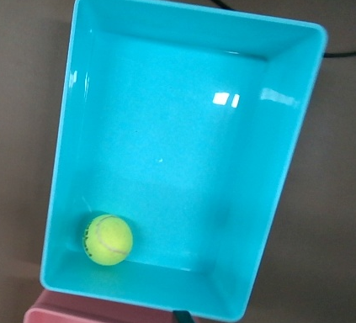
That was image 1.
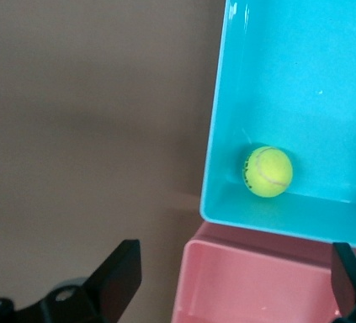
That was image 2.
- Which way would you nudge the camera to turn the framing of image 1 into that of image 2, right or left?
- Left.
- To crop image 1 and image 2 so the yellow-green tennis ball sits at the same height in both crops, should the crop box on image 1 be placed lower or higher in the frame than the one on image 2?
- Lower.
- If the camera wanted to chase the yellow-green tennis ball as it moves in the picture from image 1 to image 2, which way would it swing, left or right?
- Right.
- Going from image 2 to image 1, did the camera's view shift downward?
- No.
